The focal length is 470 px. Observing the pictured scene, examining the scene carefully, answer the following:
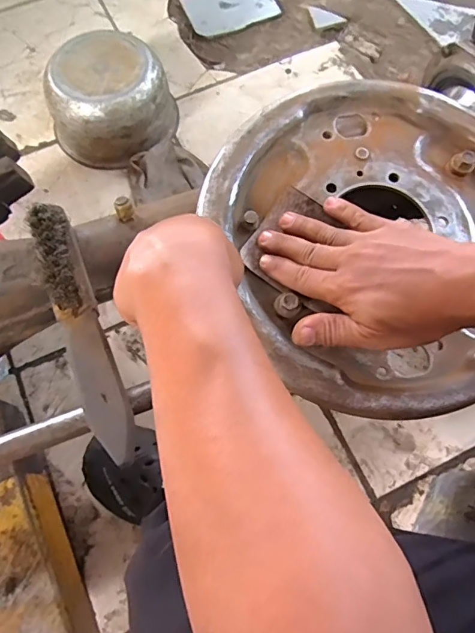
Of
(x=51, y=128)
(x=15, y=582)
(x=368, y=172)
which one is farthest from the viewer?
(x=51, y=128)

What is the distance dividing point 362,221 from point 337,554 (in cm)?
26.2

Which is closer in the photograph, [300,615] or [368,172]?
[300,615]

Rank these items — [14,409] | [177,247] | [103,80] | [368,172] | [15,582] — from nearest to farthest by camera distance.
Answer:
[177,247] < [368,172] < [15,582] < [14,409] < [103,80]

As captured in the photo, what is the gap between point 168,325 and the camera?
0.214 metres

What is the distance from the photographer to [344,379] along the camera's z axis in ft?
1.163

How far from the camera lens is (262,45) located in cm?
96.1

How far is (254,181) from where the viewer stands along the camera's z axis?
0.420 meters

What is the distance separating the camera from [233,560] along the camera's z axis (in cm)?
16.2

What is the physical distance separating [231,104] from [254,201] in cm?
57.2

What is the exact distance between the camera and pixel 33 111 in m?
0.902

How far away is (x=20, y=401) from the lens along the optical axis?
2.328ft

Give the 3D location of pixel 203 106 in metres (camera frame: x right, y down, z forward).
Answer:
(-0.066, -0.403, 0.901)

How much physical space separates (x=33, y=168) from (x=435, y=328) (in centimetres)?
80.0

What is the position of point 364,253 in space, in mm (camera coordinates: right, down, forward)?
(90, -44, 331)

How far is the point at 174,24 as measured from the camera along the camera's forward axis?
97.6 cm

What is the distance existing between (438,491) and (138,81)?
762mm

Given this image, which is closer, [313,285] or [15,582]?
[313,285]

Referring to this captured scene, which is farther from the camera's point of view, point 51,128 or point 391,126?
point 51,128

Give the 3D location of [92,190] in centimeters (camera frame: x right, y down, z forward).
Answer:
(-26.4, -22.9, 85.5)

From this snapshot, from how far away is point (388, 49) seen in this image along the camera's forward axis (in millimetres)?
955

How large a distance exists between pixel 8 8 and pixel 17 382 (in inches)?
33.33

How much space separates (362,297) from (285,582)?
208mm
